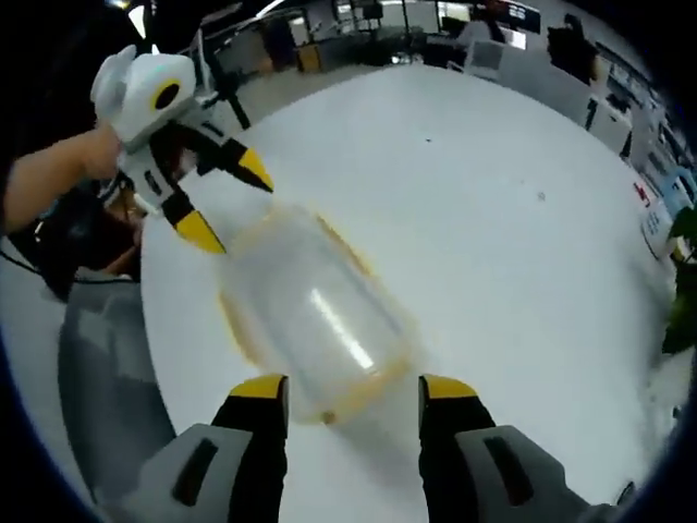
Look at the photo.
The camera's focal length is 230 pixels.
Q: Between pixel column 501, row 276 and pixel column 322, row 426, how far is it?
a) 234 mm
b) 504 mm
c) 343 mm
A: a) 234 mm
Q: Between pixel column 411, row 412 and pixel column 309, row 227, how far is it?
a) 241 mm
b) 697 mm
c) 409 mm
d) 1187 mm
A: a) 241 mm
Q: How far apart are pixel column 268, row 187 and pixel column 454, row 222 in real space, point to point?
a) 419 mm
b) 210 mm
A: b) 210 mm
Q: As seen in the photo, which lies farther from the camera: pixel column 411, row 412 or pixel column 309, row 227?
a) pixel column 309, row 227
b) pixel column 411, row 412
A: a) pixel column 309, row 227
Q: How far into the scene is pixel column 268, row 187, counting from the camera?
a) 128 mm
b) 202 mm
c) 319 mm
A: b) 202 mm
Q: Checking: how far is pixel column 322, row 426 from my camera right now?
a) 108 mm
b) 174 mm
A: b) 174 mm
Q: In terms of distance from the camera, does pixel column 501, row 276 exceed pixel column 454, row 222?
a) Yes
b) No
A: b) No
